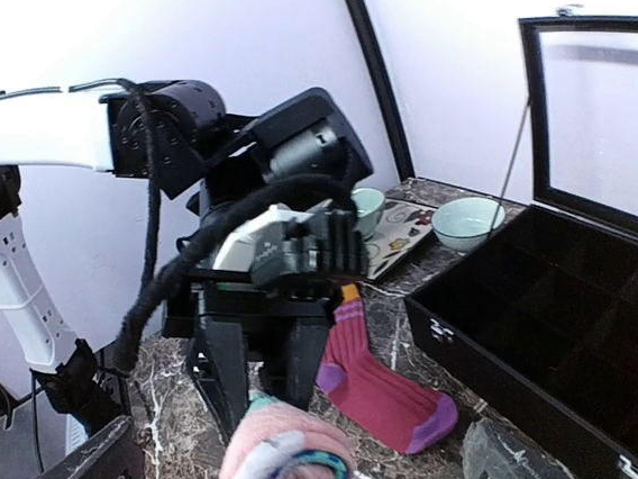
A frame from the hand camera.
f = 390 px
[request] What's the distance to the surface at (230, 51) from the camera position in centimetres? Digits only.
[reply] 64
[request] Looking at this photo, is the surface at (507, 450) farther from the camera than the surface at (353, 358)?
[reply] nope
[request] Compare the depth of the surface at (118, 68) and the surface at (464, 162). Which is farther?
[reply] surface at (464, 162)
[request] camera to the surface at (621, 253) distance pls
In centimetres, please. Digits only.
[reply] 36
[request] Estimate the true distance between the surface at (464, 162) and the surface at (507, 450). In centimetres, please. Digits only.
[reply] 72
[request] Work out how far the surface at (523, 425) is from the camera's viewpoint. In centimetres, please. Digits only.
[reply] 29
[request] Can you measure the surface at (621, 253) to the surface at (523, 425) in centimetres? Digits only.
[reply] 24
